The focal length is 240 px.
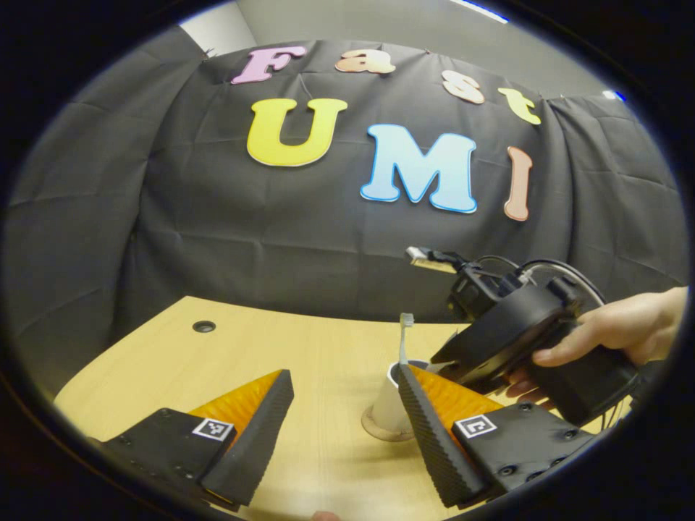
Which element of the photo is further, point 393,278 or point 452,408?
point 393,278

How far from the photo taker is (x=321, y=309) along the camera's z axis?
80.0 centimetres

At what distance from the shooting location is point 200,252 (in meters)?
0.737

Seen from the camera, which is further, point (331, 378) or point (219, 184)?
point (219, 184)

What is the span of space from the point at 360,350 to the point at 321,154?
0.714m

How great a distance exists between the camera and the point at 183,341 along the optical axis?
0.447 metres

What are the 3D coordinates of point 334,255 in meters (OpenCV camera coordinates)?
(-0.045, -0.018, 0.776)

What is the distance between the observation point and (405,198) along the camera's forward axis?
767 mm

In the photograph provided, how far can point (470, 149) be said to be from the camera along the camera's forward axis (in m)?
0.745

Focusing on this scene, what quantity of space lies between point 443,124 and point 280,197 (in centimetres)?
72.8

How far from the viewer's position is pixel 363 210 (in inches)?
30.02

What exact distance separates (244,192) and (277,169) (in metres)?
0.145

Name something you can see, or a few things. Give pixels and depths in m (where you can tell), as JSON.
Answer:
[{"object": "desk", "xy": [316, 346], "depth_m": 0.551}, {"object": "white cup", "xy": [386, 404], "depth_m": 0.271}, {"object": "brown round coaster", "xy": [379, 433], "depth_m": 0.269}, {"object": "pale green toothbrush", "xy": [405, 323]}]

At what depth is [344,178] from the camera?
0.742 metres

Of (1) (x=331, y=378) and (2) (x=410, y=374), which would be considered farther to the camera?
(1) (x=331, y=378)

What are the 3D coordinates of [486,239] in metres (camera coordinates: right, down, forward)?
(0.555, -0.097, 0.802)

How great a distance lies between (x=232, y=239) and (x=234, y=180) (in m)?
0.240

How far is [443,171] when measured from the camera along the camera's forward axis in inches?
29.68
